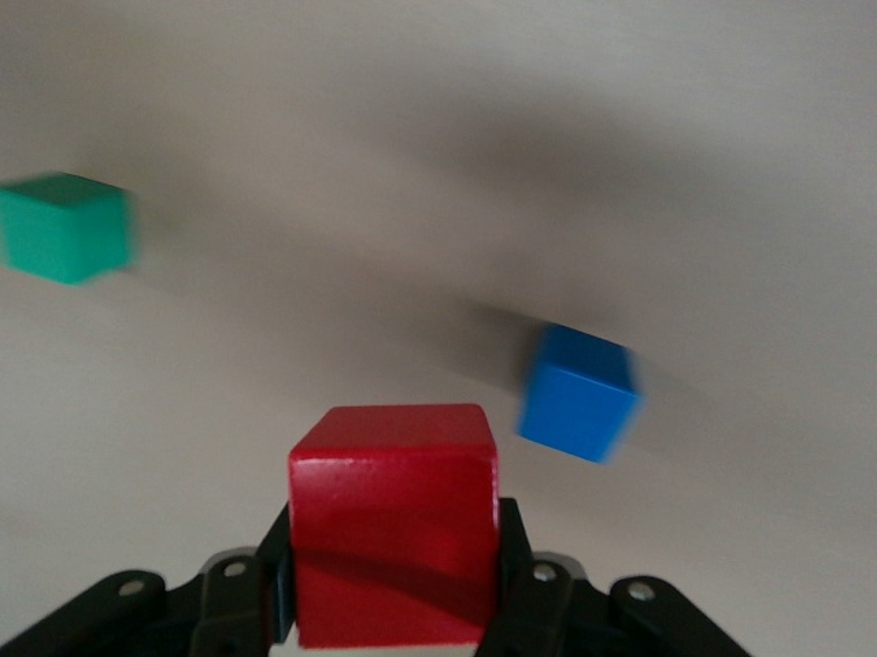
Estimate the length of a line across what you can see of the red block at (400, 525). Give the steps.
Real size ≈ 5.0 cm
Opposite edges: (293, 528), (498, 523)
Size in the image = √((498 − 293)² + (528 − 523)²) = 205 px
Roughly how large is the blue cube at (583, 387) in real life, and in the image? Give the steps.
Real size ≈ 6.6 cm
Opposite edges: (562, 451), (600, 338)
Size in the image = √((600 − 562)² + (451 − 338)²) = 119 px
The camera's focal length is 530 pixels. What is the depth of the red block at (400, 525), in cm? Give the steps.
Distance = focal length × real size ÷ size in the image = 530 × 5.0 ÷ 205 = 12.9 cm
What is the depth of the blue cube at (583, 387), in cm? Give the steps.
Distance = focal length × real size ÷ size in the image = 530 × 6.6 ÷ 119 = 29.4 cm
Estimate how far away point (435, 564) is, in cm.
12.8
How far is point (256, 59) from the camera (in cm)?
27.7
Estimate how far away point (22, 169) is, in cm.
33.7
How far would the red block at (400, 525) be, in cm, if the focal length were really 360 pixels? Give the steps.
Distance = focal length × real size ÷ size in the image = 360 × 5.0 ÷ 205 = 8.8 cm
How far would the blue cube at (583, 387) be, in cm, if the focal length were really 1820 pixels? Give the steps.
Distance = focal length × real size ÷ size in the image = 1820 × 6.6 ÷ 119 = 100.9 cm
